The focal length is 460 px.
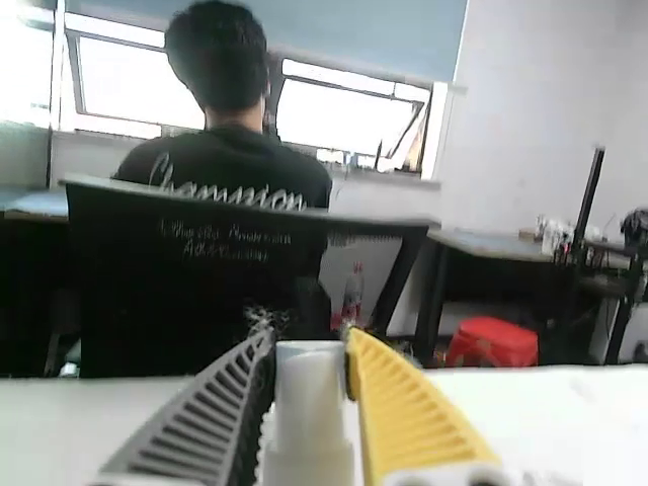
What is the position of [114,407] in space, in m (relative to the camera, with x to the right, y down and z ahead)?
(-0.200, 0.155, 0.438)

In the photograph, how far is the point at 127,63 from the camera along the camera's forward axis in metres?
1.849

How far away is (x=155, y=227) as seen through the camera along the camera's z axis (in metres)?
0.542

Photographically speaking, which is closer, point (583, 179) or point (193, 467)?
point (193, 467)

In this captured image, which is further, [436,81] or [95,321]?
[436,81]

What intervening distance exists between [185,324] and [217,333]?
0.044 m

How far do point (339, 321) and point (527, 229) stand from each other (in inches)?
81.18

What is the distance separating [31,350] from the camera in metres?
1.596

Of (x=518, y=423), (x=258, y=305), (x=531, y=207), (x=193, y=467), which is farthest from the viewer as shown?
(x=531, y=207)

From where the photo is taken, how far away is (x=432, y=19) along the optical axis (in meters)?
2.020

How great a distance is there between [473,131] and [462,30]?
1.530ft

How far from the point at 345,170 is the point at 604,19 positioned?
1.555 m

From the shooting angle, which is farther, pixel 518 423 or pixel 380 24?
pixel 380 24

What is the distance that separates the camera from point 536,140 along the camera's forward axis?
2.371m

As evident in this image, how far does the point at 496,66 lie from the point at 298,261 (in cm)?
206.0

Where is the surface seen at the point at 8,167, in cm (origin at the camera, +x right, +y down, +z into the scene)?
(-115.0, -27.9, 166.5)

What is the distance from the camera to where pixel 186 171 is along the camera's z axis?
0.853 meters

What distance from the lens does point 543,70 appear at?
2.303m

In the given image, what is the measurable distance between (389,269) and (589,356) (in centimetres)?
191.8

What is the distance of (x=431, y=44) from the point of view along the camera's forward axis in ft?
6.700

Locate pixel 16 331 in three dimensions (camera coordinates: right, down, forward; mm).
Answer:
(-1030, 291, 1531)

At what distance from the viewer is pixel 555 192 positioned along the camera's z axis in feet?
8.026

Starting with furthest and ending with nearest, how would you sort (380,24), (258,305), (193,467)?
(380,24)
(258,305)
(193,467)
